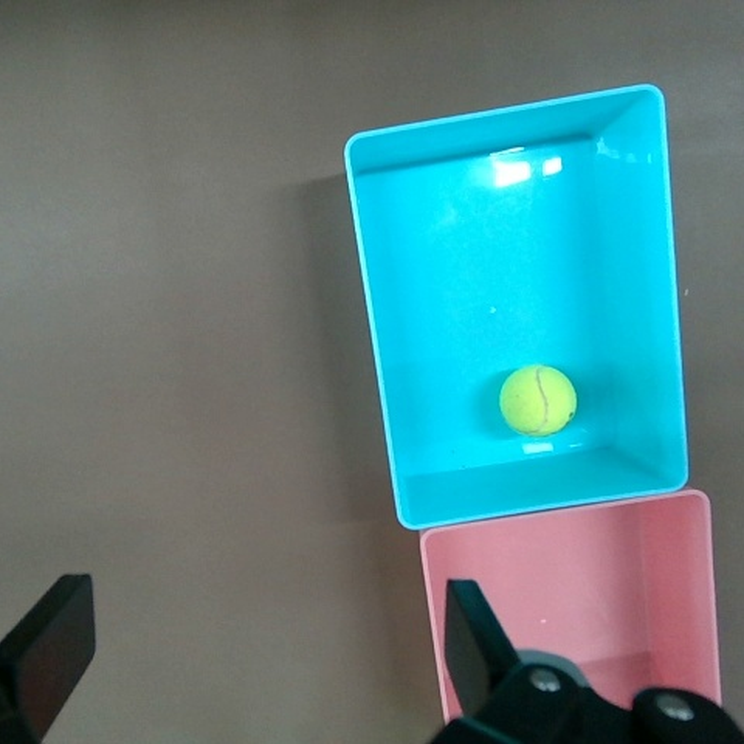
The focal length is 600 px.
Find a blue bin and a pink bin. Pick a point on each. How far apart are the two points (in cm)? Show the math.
Blue bin: pixel (515, 225), depth ≈ 55.4 cm
Pink bin: pixel (605, 585), depth ≈ 60.5 cm
Difference in the image plane ≈ 36.9 cm
Depth difference = 60.5 − 55.4 = 5.1 cm
Straight-line distance = √(difference in the image plane² + depth difference²) = √(36.9² + 5.1²) = 37.3 cm
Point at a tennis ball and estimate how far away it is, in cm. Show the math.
Pixel: (538, 402)
Edges: (499, 400), (575, 400)
Size in the image = 575 − 499 = 76 px
Actual size ≈ 6.4 cm
Distance = focal length × actual size / size in the image = 600 × 6.4 / 76 = 50.5 cm
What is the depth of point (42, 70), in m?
0.537
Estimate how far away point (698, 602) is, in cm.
52.1
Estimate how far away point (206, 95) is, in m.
0.538
